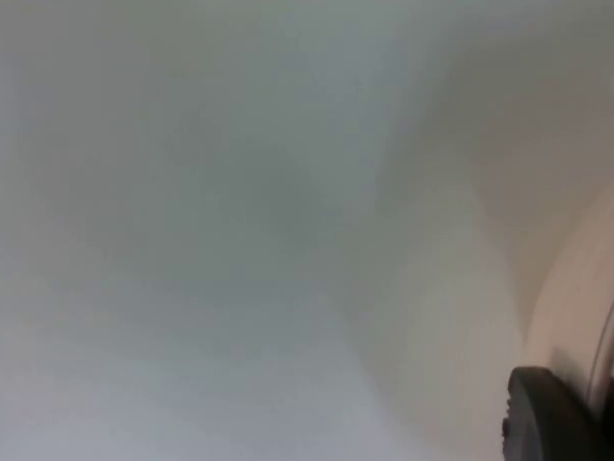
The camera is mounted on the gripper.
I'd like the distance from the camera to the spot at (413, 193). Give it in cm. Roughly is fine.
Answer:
16cm.
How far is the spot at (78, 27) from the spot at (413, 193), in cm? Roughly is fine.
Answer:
9cm.
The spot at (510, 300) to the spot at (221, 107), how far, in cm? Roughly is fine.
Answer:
9cm.
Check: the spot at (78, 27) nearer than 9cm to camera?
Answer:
Nope.
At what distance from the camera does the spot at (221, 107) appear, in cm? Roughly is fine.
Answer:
15cm.
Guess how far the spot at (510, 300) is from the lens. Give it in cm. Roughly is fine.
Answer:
17cm.
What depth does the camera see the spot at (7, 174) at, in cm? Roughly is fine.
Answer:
15cm.
